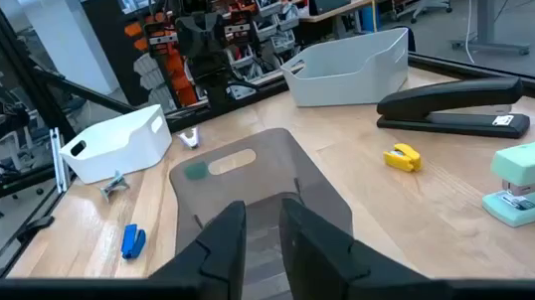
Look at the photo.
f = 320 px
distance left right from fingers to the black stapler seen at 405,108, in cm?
21.3 centimetres to the right

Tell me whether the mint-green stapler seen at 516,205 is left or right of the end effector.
right

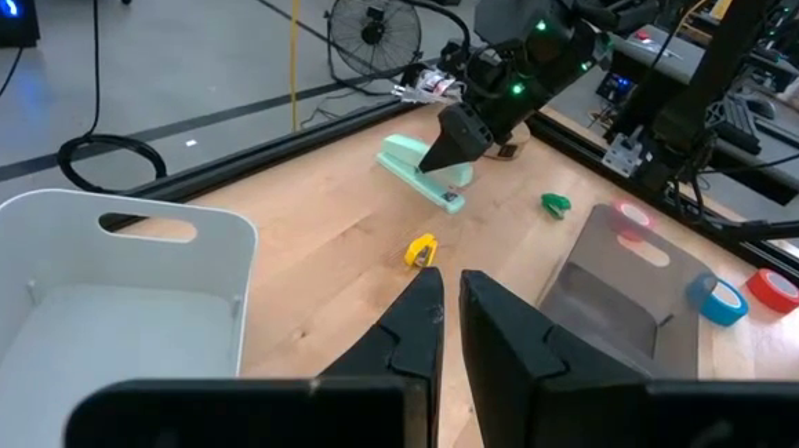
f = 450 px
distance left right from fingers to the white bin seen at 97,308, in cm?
22.0 centimetres to the left

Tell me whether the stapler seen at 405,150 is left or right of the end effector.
left

